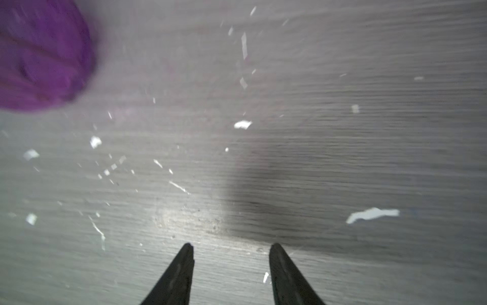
<question>Where is the purple vase relative to my fingertips, in my own frame?</question>
<answer>left by 14 centimeters, up by 10 centimeters, forward by 9 centimeters</answer>
